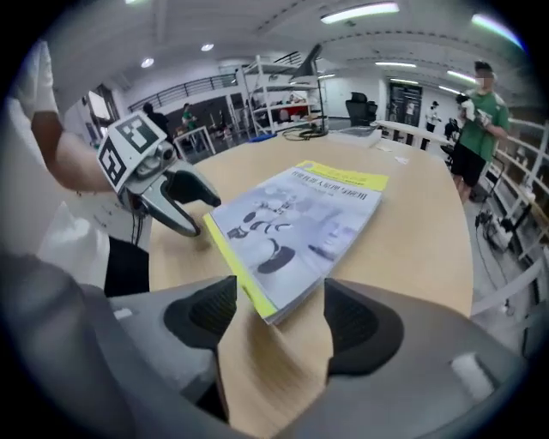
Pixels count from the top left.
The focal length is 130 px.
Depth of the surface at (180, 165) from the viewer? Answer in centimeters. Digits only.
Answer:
20.0
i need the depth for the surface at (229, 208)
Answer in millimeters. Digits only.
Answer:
211
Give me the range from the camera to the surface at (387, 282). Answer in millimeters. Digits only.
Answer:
106
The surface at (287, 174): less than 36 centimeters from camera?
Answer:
Yes.
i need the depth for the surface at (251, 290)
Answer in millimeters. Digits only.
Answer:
110
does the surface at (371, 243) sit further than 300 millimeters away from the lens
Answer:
No.
